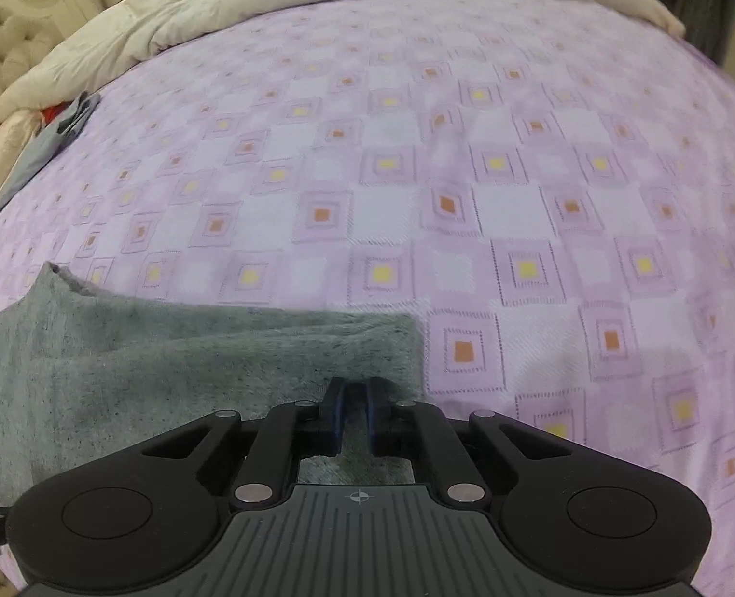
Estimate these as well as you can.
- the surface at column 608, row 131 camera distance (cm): 22.4
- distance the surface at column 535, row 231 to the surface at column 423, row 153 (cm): 9.4
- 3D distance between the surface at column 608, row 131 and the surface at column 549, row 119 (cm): 5.4
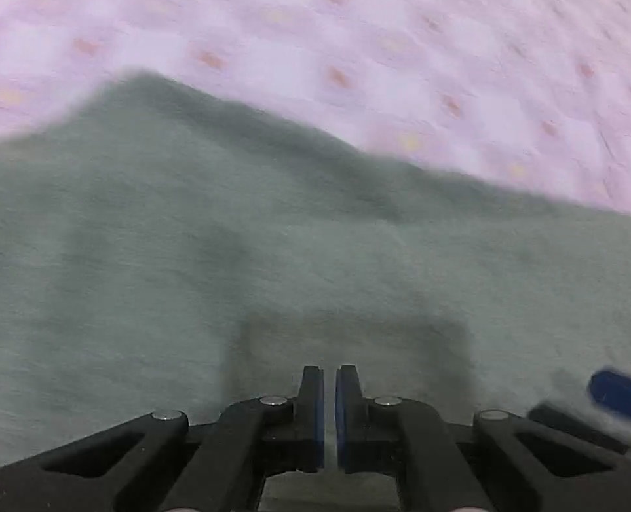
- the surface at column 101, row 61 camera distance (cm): 27.0
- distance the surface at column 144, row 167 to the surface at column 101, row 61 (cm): 8.8
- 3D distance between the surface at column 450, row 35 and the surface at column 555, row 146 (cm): 12.8
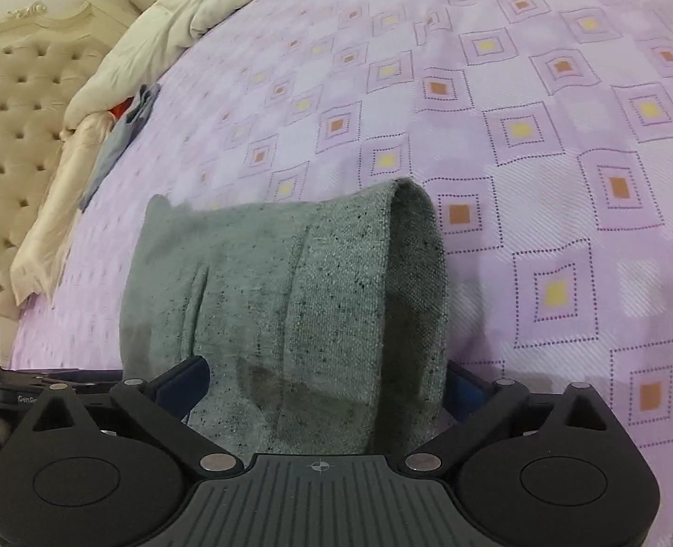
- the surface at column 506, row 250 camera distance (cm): 14.6
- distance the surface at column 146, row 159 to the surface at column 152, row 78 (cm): 50.0
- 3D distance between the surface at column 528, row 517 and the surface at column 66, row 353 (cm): 62.0
